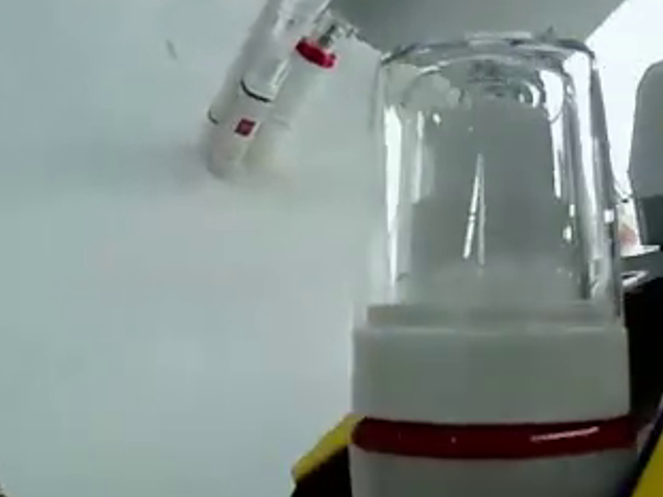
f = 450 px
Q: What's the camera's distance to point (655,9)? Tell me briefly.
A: 1847 millimetres from the camera.
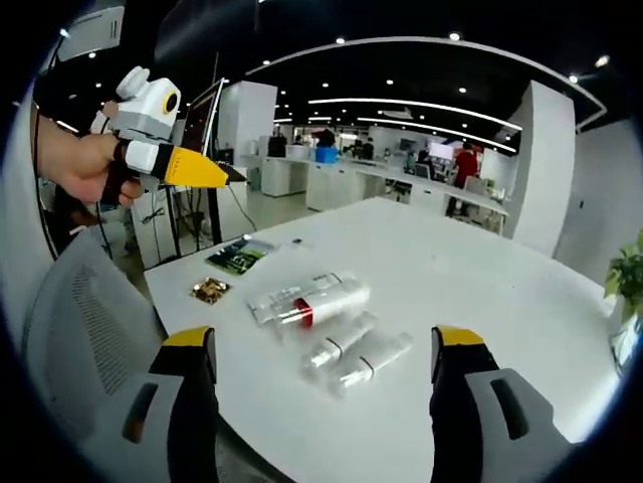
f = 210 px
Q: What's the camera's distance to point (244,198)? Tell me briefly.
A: 2040 millimetres from the camera.
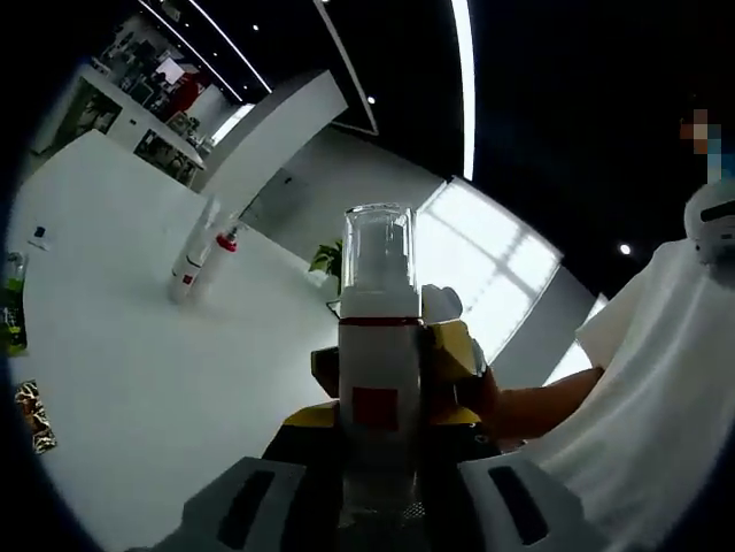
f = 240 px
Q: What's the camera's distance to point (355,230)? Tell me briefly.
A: 84 millimetres from the camera.
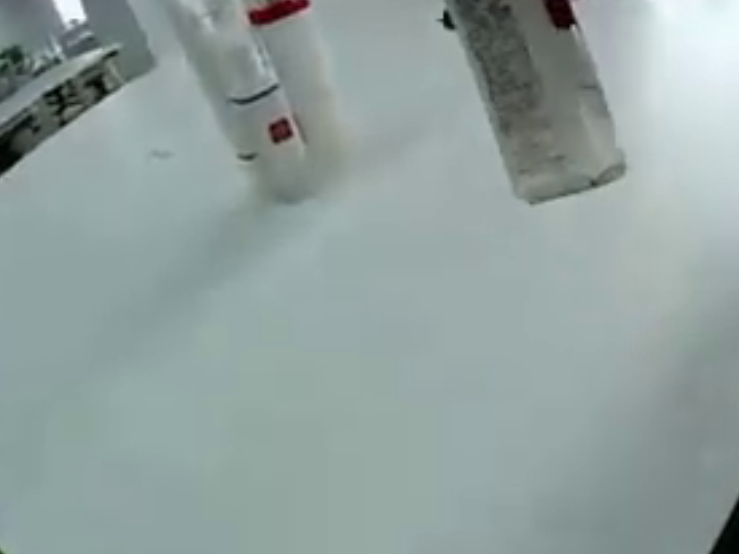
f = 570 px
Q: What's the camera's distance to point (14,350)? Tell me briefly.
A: 375 millimetres from the camera.
